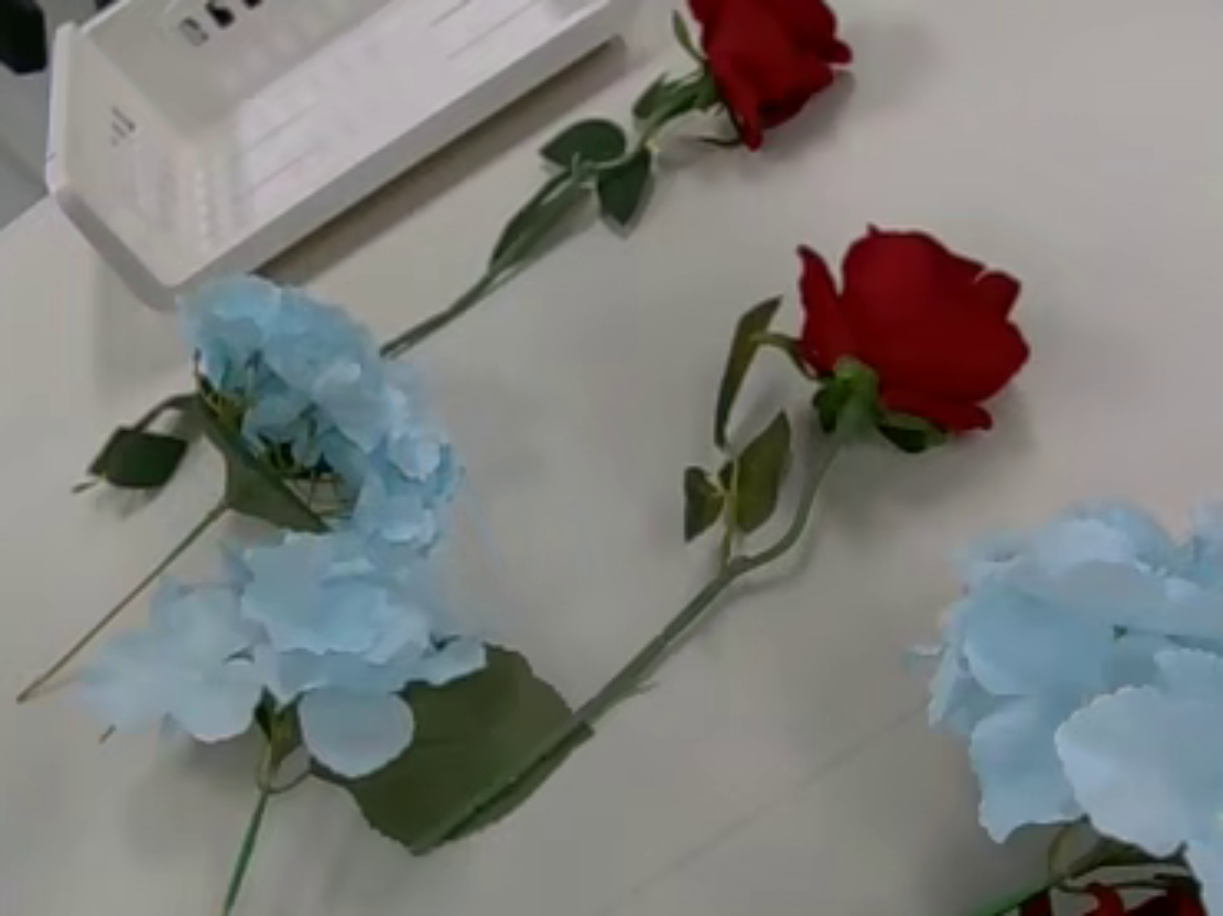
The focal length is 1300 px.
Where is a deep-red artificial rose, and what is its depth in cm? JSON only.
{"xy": [930, 329], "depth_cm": 46.5}
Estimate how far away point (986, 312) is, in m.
0.463
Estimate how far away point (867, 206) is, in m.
0.605
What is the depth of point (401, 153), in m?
0.787
